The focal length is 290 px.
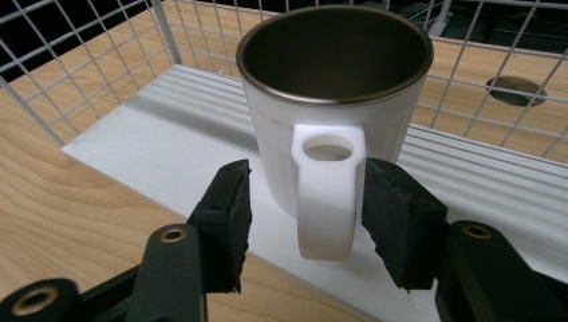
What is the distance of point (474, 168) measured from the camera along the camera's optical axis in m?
0.203

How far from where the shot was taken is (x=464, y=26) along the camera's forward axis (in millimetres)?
1741

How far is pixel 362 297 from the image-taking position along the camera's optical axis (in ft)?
0.508

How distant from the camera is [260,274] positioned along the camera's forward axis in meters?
0.185

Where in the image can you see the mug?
(335, 81)

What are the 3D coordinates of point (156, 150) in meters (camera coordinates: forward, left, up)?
(0.245, 0.107, 0.008)

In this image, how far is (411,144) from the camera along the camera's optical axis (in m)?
0.222

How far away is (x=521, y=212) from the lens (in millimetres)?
180

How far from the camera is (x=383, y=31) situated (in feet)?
0.505

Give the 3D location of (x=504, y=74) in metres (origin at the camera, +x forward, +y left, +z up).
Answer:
(0.298, -0.228, 0.089)

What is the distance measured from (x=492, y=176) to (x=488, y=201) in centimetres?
2.3

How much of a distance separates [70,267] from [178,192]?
0.287ft

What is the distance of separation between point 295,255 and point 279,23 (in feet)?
0.436

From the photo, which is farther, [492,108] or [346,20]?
[492,108]

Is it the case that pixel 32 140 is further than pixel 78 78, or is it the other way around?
pixel 78 78

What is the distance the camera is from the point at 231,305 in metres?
0.174

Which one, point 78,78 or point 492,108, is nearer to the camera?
point 492,108

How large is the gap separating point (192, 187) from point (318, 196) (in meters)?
0.155
